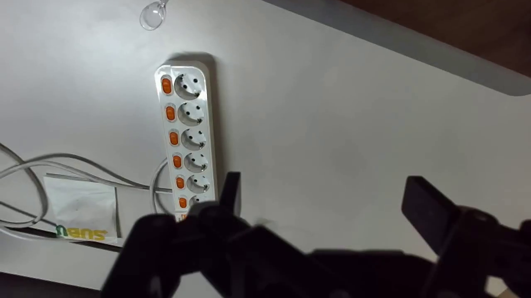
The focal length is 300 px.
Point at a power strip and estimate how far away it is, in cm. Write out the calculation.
Location: (184, 150)
Opposite edges: (165, 143), (212, 136)
Apparent span = sqrt((212 - 165)^2 + (143 - 136)^2) = 48 px
Physical span ≈ 7.6 cm
Distance = focal length * physical span / apparent span = 300 * 7.6 / 48 = 47.5 cm
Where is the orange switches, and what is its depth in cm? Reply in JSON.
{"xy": [174, 138], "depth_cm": 47.8}
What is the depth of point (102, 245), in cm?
65.6
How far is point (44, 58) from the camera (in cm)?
45.2
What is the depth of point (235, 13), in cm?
42.2
